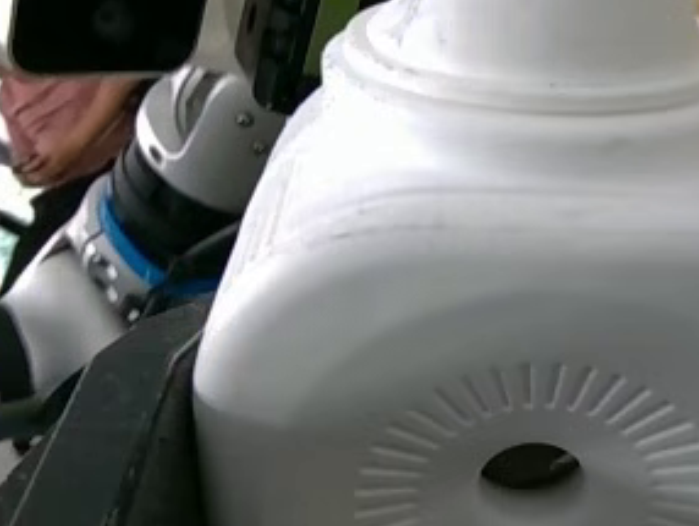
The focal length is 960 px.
[request] i need the depth for the spot at pixel (316, 204)
Reply in plain English.
[reply] The spot at pixel (316, 204) sits about 7.4 cm away.
[request] I'd like the distance from the camera to the spot at pixel (673, 72). Reply in plain English.
[reply] Somewhere near 7.2 cm.
[request] From the camera, how far is the spot at pixel (443, 64)? Reply in plain English.
[reply] About 7.5 cm.
